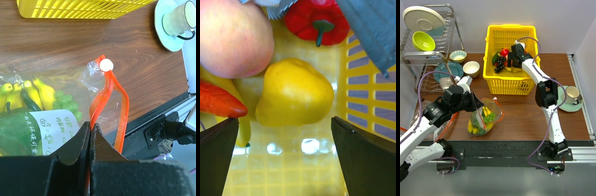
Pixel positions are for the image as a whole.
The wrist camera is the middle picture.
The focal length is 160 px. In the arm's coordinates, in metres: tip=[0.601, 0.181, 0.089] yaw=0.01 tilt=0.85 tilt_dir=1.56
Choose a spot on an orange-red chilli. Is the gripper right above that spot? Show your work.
Orange-red chilli: at (210, 100)
Going straight down, the gripper lands at: (283, 118)
Offset right in the image ≈ -0.061 m
Offset up in the image ≈ 0.019 m
Image right, in the arm's axes = (cos(yaw), sin(yaw)) = (cos(0.01), sin(0.01)) = (1.000, 0.010)
Image up, in the arm's axes = (-sin(yaw), cos(yaw)) = (-0.010, 1.000)
Move = offset right × image right + offset up × image up = -0.061 × (1.000, 0.010) + 0.019 × (-0.010, 1.000) = (-0.061, 0.018) m
Target = tip + move = (0.601, 0.181) + (-0.061, 0.018) = (0.540, 0.199) m
Length of the move = √((-0.061)² + 0.018²) = 0.064 m
Lined up (within 0.02 m)? 0.064 ≥ 0.02, so no
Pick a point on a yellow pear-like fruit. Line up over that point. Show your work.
Yellow pear-like fruit: at (294, 94)
Going straight down, the gripper lands at: (283, 118)
Offset right in the image ≈ 0.009 m
Offset up in the image ≈ 0.024 m
Image right, in the arm's axes = (cos(yaw), sin(yaw)) = (cos(0.01), sin(0.01)) = (1.000, 0.010)
Image up, in the arm's axes = (-sin(yaw), cos(yaw)) = (-0.010, 1.000)
Move = offset right × image right + offset up × image up = 0.009 × (1.000, 0.010) + 0.024 × (-0.010, 1.000) = (0.009, 0.024) m
Target = tip + move = (0.601, 0.181) + (0.009, 0.024) = (0.610, 0.205) m
Length of the move = √(0.009² + 0.024²) = 0.026 m
Lined up before the move (within 0.02 m)? 0.026 ≥ 0.02, so no
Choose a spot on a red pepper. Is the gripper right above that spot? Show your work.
Red pepper: at (316, 18)
Going straight down, the gripper lands at: (283, 118)
Offset right in the image ≈ 0.031 m
Offset up in the image ≈ 0.096 m
Image right, in the arm's axes = (cos(yaw), sin(yaw)) = (cos(0.01), sin(0.01)) = (1.000, 0.010)
Image up, in the arm's axes = (-sin(yaw), cos(yaw)) = (-0.010, 1.000)
Move = offset right × image right + offset up × image up = 0.031 × (1.000, 0.010) + 0.096 × (-0.010, 1.000) = (0.030, 0.096) m
Target = tip + move = (0.601, 0.181) + (0.030, 0.096) = (0.631, 0.277) m
Length of the move = √(0.030² + 0.096²) = 0.101 m
Lined up (within 0.02 m)? 0.101 ≥ 0.02, so no
